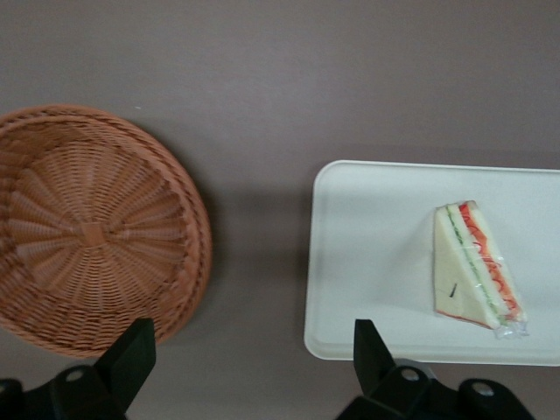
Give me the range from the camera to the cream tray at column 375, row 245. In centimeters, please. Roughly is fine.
43 cm.

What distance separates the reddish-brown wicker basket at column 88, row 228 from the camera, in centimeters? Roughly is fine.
41 cm.

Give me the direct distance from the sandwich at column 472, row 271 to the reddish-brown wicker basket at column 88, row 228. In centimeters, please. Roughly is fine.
44 cm.

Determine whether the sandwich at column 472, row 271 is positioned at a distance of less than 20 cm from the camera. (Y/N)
N.

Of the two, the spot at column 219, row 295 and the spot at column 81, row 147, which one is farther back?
The spot at column 219, row 295.

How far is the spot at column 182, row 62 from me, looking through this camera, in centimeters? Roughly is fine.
38 cm.

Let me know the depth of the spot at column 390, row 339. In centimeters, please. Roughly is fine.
46 cm.

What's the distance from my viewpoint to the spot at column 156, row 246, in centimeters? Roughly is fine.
41 cm.

